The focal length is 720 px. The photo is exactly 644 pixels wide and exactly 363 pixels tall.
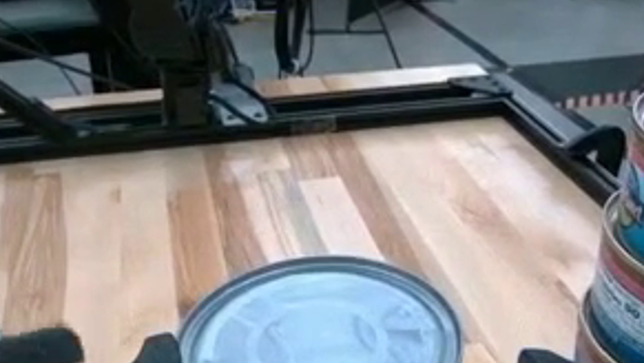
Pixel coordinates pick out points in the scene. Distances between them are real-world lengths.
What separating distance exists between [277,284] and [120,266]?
0.39 m

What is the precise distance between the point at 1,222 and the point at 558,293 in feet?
1.61

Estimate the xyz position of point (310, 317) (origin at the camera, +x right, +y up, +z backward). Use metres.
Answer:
(-0.004, -0.042, -0.218)

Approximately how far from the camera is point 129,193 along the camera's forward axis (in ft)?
2.28

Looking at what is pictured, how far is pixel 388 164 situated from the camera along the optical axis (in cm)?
75.8

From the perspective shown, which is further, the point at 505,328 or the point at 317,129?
the point at 317,129

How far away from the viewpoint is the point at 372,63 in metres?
3.51

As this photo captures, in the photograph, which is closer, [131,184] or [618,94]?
[131,184]

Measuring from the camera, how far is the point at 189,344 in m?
0.21

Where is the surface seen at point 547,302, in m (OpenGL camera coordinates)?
(0.173, -0.094, -0.551)

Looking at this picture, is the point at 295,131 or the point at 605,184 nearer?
the point at 605,184

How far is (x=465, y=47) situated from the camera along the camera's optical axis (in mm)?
3723

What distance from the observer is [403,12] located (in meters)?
4.29

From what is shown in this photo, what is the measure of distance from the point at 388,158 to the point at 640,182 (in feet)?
1.76

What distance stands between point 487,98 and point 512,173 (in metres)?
0.17

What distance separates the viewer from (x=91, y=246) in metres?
0.61

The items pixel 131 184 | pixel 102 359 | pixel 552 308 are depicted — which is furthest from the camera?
pixel 131 184

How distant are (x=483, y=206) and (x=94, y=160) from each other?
403 mm

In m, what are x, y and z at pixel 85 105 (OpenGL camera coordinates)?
(-0.279, 0.088, -0.846)

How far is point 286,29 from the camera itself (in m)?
1.57

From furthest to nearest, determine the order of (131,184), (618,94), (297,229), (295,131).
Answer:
1. (618,94)
2. (295,131)
3. (131,184)
4. (297,229)

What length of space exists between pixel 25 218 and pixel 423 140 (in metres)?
0.42

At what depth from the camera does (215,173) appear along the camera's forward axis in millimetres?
735
